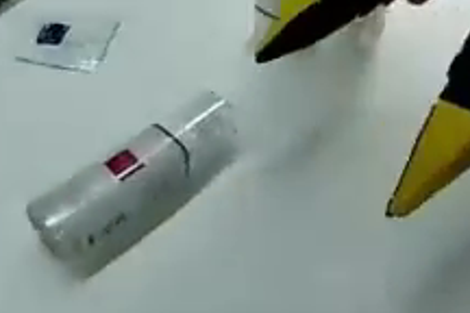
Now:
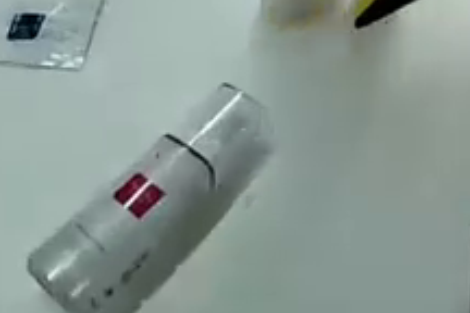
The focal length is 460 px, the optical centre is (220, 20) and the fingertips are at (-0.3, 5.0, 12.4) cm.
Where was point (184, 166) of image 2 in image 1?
[168, 151]
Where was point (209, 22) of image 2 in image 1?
[206, 43]
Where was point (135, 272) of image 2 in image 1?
[115, 228]
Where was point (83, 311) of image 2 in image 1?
[68, 255]
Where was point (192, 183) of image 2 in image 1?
[171, 165]
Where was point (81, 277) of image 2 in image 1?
[67, 226]
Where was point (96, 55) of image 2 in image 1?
[110, 62]
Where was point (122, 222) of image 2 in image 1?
[110, 187]
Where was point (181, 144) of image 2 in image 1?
[168, 134]
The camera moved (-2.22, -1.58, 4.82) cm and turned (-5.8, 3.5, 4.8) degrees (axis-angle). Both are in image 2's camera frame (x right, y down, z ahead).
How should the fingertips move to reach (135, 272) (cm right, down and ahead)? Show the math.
Match in image 1: (115, 228)
Lens distortion: too large to triangulate
Depth by eye ≈ 16.9 cm
Right of the camera ≈ -3.5 cm
Down from the camera ≈ 10.5 cm
Offset = (right, down, depth) - fingertips = (-3.5, 10.5, 16.9) - (-0.3, 5.0, 12.4) = (-3.2, 5.5, 4.5) cm
Would closing now pinch that exact spot? no
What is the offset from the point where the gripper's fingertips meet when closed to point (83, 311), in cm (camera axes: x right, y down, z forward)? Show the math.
Match in image 1: (68, 255)
Lens distortion: too large to triangulate
Depth by eye ≈ 14.1 cm
Right of the camera ≈ -5.1 cm
Down from the camera ≈ 10.9 cm
Offset = (right, down, depth) - fingertips = (-5.1, 10.9, 14.1) - (-0.3, 5.0, 12.4) = (-4.8, 5.9, 1.7) cm
Would closing now pinch that exact spot? no
